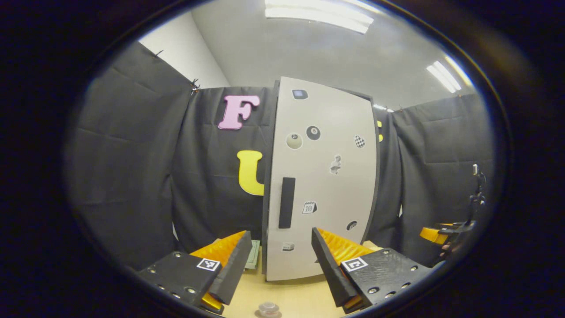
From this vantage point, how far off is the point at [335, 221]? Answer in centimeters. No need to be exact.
approx. 40cm

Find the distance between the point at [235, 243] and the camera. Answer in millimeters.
approx. 106mm

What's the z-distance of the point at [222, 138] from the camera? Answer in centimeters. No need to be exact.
approx. 96cm

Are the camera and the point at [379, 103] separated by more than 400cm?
nope

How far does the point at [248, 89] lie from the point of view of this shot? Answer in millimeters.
approx. 1055mm

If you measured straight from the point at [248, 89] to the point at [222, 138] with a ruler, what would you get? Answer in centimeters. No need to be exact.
approx. 54cm

